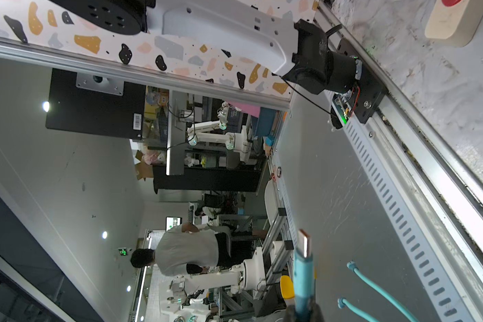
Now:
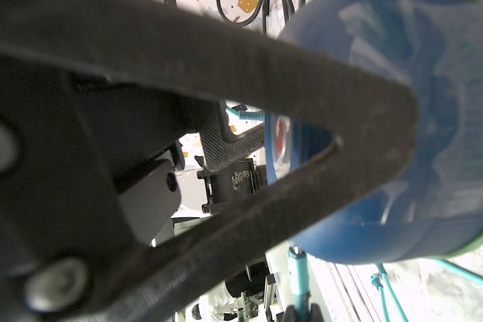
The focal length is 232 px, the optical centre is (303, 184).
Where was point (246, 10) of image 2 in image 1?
out of view
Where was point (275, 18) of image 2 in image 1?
out of view
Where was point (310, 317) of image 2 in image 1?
on the gripper
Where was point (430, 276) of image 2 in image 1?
out of view
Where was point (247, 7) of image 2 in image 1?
out of view
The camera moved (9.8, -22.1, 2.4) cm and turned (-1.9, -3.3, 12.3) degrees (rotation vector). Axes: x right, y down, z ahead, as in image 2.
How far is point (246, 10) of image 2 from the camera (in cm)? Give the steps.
Match in image 1: out of view, so can't triangulate
Depth ≈ 48.7 cm
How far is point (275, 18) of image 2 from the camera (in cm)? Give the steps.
Match in image 1: out of view, so can't triangulate
Depth ≈ 39.6 cm
